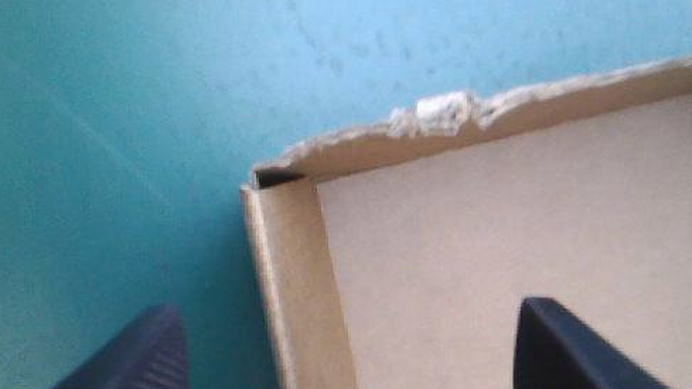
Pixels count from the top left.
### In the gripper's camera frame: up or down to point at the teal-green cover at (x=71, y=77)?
Up, in the camera frame.

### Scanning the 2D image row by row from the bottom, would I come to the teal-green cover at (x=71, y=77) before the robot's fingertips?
No.

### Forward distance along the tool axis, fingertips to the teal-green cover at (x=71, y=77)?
Something like 15.1 cm.

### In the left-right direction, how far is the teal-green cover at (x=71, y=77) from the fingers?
Roughly 10.0 cm to the left.

